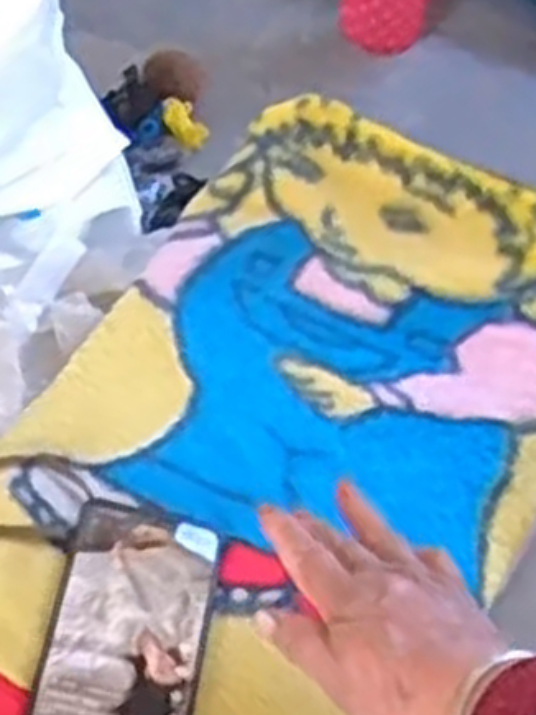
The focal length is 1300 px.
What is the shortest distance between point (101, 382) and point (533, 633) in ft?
0.991

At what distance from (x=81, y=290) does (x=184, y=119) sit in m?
0.303

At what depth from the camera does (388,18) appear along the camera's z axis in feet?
4.092

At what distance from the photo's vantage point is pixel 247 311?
32.32 inches

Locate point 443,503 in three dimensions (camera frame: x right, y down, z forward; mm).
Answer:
(101, 85, 751)

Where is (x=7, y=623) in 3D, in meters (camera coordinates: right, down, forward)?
(-0.128, 0.130, 0.629)

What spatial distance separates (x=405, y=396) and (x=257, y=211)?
0.528 feet

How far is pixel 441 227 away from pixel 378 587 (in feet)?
1.145

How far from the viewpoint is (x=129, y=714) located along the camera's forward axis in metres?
0.614

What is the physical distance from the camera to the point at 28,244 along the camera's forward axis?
96.4cm

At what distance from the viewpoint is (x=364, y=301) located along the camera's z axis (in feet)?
2.748

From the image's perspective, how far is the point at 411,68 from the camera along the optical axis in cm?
126.1

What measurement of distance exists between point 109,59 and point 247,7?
165 millimetres

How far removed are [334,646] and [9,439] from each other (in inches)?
9.84

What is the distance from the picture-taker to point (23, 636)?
2.067 ft

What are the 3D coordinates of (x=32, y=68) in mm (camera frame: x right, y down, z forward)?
(-163, -199, 899)

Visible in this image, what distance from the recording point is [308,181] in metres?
0.864

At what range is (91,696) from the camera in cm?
61.4
